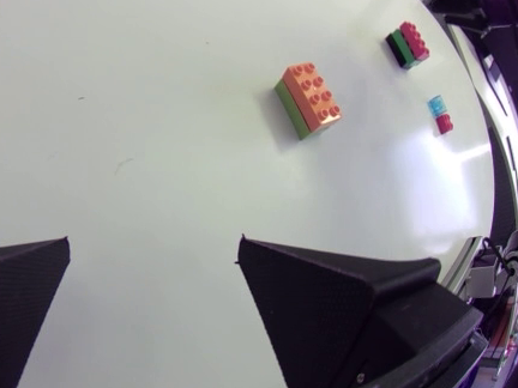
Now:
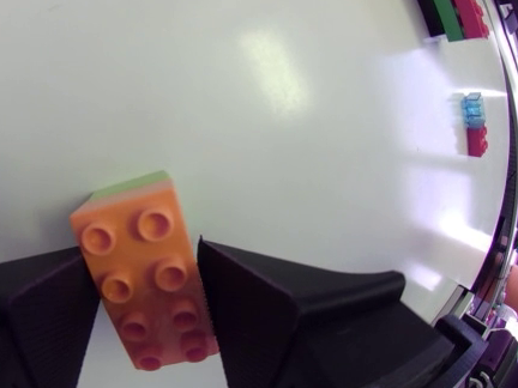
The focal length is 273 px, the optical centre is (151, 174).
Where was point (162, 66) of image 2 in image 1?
[298, 56]
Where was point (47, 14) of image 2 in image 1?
[258, 29]
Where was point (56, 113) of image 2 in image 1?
[267, 58]
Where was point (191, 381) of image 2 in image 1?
[326, 205]
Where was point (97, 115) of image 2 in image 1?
[281, 63]
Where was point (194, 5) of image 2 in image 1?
[304, 41]
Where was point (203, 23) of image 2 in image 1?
[308, 47]
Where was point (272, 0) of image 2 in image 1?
[328, 45]
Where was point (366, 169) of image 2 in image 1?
[374, 110]
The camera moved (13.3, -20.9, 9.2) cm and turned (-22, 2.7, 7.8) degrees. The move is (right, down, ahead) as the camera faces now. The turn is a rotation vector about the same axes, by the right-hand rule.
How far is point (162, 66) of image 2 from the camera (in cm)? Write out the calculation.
Match in image 1: (298, 56)
Lens distortion: too large to triangulate
Depth ~ 10.8 cm
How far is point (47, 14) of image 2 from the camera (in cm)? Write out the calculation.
Match in image 1: (258, 29)
Lens distortion: too large to triangulate
Depth ~ 10.1 cm
